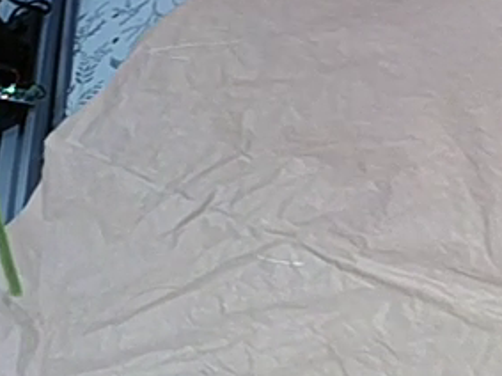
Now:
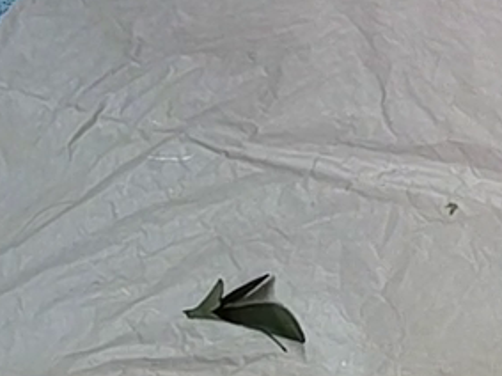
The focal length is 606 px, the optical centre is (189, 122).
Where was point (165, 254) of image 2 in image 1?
[274, 354]
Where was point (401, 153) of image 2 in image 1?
[500, 284]
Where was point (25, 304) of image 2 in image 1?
out of view
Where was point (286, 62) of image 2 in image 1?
[396, 179]
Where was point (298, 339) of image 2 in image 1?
out of view
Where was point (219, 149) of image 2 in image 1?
[329, 259]
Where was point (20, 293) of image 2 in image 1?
[120, 371]
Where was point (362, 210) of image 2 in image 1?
[463, 334]
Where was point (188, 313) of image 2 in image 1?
out of view
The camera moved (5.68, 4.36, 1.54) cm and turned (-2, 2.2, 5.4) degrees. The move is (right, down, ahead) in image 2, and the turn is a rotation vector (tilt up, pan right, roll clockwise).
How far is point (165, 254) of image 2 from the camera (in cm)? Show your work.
In image 1: (274, 354)
Lens distortion: too large to triangulate
Depth ≈ 29.8 cm
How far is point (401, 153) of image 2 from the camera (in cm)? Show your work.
In image 1: (500, 284)
Lens distortion: too large to triangulate
Depth ≈ 26.6 cm
